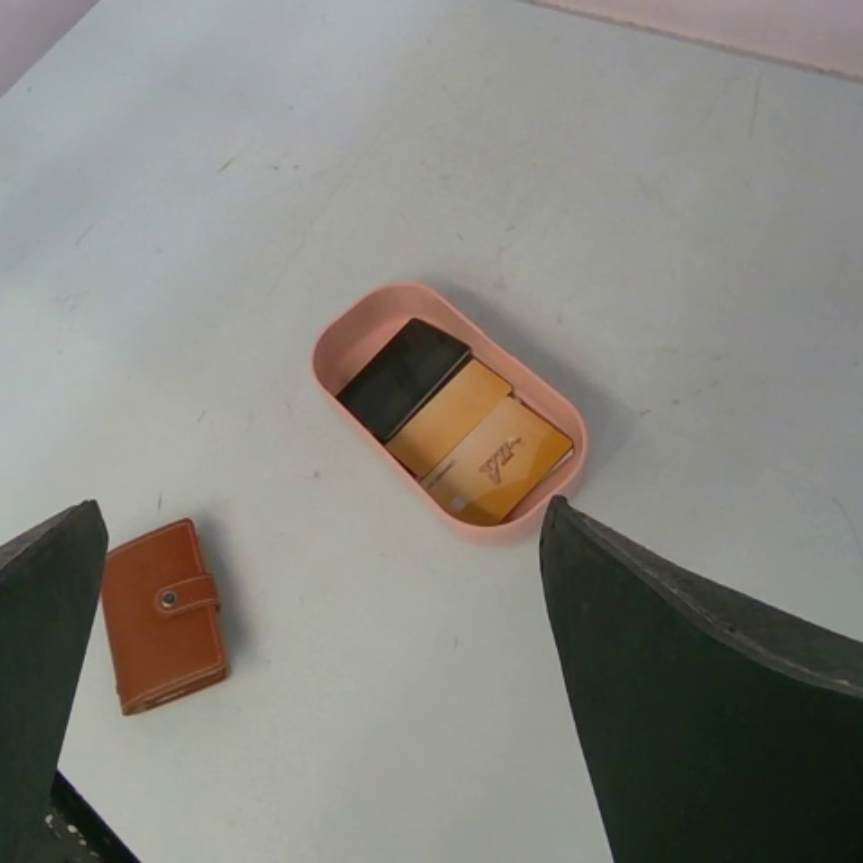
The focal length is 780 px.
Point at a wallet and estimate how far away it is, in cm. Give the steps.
Position in the image: (160, 601)
Edges: (147, 534), (177, 696)
Size in pixels = sqrt((177 - 147)^2 + (696 - 534)^2) = 165 px
Physical size: about 10.6 cm
Depth = focal length * physical size / size in pixels = 780 * 10.6 / 165 = 50.1 cm
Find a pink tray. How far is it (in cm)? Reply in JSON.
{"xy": [403, 301], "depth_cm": 53.8}
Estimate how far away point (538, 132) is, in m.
0.608
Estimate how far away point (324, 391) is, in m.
0.509
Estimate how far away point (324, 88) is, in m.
0.696
